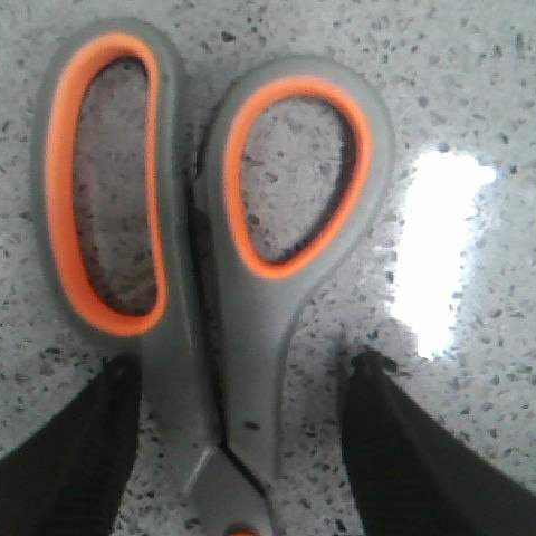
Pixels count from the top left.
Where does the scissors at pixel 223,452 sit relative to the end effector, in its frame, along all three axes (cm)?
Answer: left: 0.4, down: 1.6, forward: 0.4
